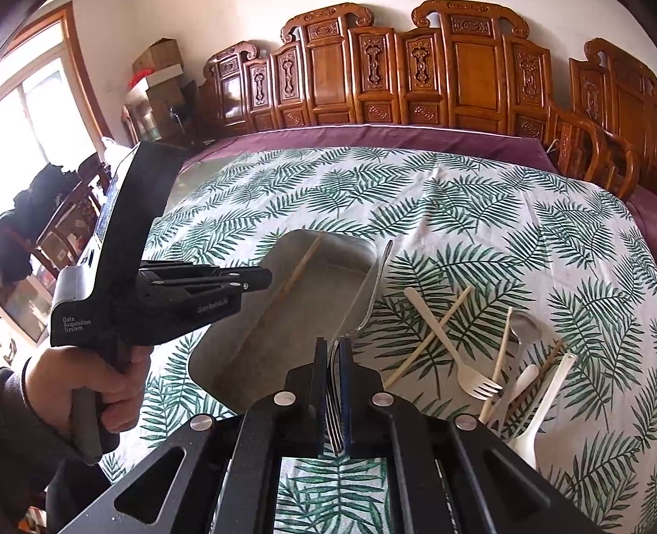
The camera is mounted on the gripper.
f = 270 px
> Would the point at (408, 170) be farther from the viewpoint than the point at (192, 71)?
nope
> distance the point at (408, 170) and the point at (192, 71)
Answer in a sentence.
The point at (408, 170) and the point at (192, 71) sit about 197.3 centimeters from each other.
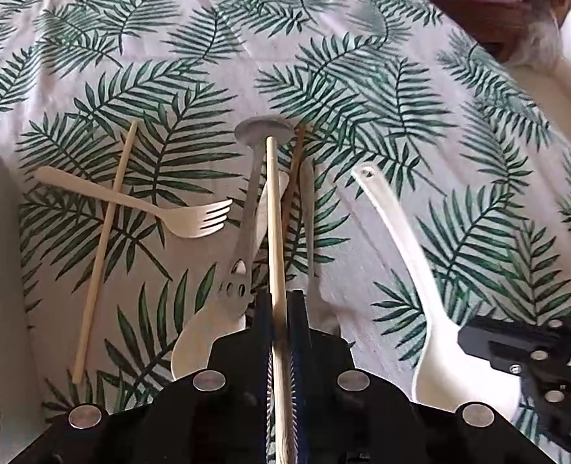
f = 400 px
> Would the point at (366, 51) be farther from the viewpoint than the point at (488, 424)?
yep
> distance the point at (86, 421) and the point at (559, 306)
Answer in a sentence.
The point at (86, 421) and the point at (559, 306) sit about 30.9 centimeters from each other.
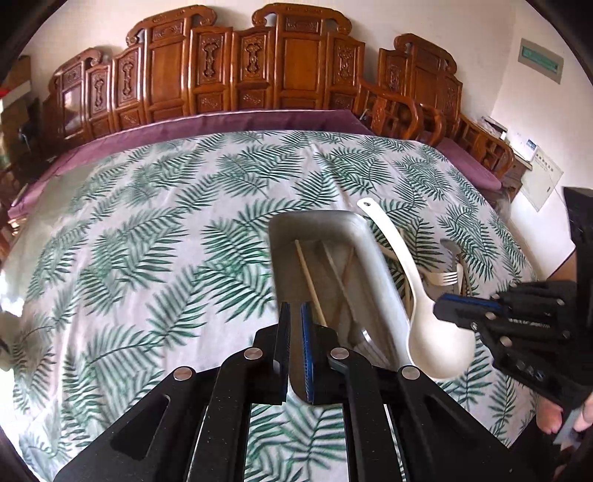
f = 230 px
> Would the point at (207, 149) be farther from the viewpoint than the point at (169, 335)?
yep
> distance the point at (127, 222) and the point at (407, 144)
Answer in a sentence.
The point at (127, 222) and the point at (407, 144) sit about 76.0 centimeters from each other.
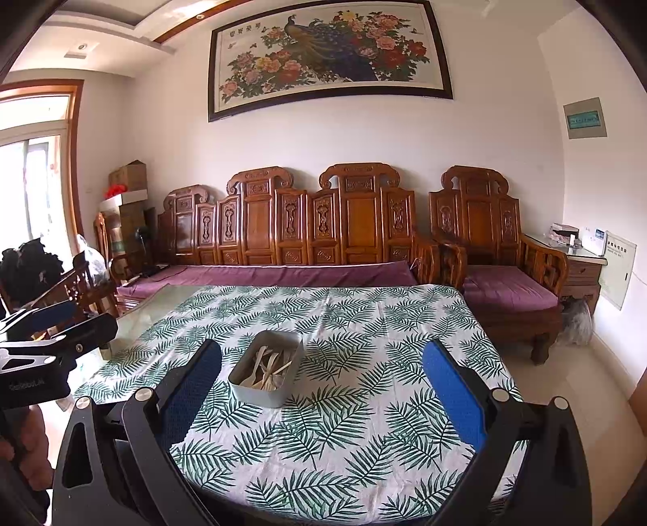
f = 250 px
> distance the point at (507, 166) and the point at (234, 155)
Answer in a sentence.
The point at (507, 166) and the point at (234, 155) sit about 199.8 centimeters from each other.
